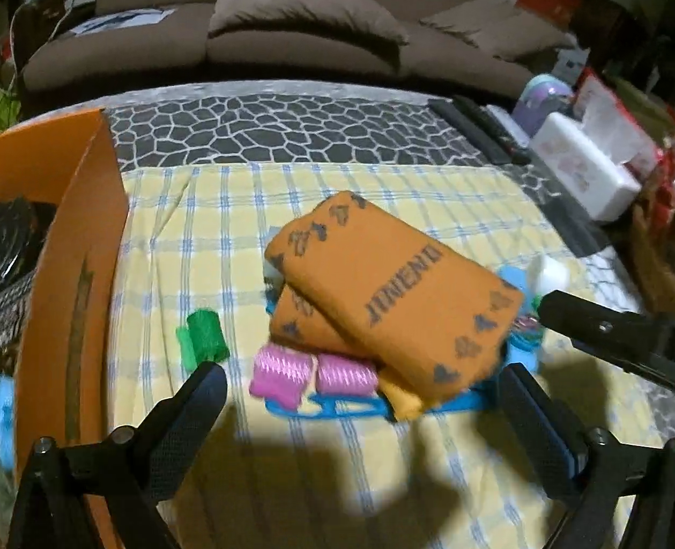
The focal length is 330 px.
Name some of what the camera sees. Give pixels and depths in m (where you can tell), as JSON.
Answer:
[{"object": "lone green roller", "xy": [203, 342], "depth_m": 0.169}, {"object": "blue hanger", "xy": [345, 409]}, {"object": "yellow checked cloth", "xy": [311, 489], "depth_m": 0.146}, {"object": "orange box", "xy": [71, 268]}]

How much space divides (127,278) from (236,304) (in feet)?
0.26

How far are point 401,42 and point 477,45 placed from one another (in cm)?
48.9

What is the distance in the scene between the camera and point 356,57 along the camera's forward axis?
2.500 ft

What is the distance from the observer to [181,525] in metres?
0.12

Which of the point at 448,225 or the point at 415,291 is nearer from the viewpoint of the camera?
the point at 415,291

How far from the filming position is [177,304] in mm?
194

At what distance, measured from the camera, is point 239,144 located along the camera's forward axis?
12.13 inches

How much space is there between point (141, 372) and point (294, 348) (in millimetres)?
93

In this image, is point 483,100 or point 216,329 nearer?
point 216,329

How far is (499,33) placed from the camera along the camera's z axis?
0.93m

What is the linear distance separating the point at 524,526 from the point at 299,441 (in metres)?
0.15

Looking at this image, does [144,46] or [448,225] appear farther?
[144,46]

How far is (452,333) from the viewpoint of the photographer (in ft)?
0.49

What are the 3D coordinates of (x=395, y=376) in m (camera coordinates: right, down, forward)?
(0.031, 0.054, 0.169)

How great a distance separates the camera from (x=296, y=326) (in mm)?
169

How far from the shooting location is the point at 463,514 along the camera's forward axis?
0.14 meters

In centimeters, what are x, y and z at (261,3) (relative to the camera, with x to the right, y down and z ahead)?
(-20.0, -65.5, 59.2)
